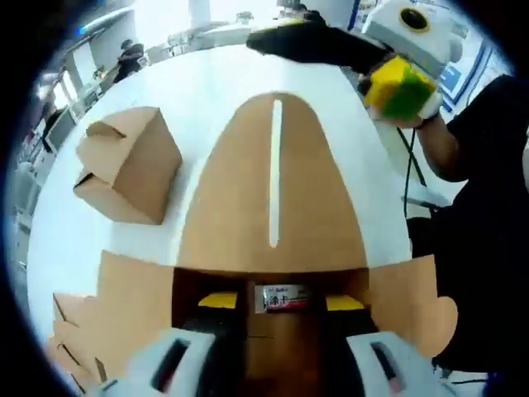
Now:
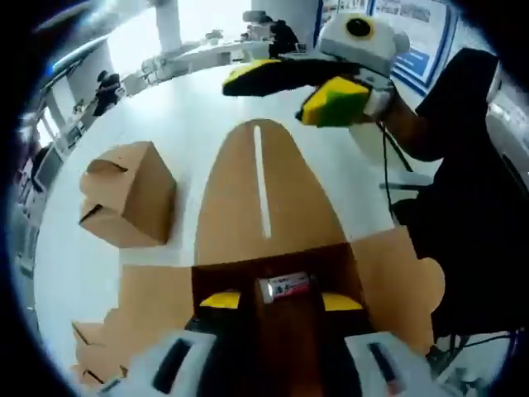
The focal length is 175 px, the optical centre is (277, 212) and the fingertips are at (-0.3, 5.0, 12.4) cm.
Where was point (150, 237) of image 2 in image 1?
[144, 215]
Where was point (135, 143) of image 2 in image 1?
[141, 108]
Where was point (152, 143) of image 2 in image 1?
[159, 110]
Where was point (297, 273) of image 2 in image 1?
[298, 285]
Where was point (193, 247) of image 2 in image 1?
[180, 241]
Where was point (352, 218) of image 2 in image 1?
[373, 235]
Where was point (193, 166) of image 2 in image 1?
[200, 140]
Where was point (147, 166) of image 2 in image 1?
[149, 135]
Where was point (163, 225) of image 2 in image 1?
[160, 204]
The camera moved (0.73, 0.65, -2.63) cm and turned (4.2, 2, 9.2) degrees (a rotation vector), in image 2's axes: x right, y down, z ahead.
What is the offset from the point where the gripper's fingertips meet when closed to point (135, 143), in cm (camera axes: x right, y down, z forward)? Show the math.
In image 1: (141, 108)
Lens distortion: too large to triangulate
Depth ≈ 13.6 cm
Right of the camera ≈ -16.1 cm
Down from the camera ≈ -7.8 cm
Offset = (right, down, depth) − fingertips = (-16.1, -7.8, 13.6) − (-0.3, 5.0, 12.4) = (-15.8, -12.8, 1.2) cm
Is that point where the fingertips would close? no
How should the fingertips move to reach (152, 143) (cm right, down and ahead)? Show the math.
In image 1: (159, 110)
Lens distortion: too large to triangulate
Depth ≈ 14.9 cm
Right of the camera ≈ -14.2 cm
Down from the camera ≈ -7.9 cm
Offset = (right, down, depth) − fingertips = (-14.2, -7.9, 14.9) − (-0.3, 5.0, 12.4) = (-13.9, -12.9, 2.5) cm
Is that point where the fingertips would close? no
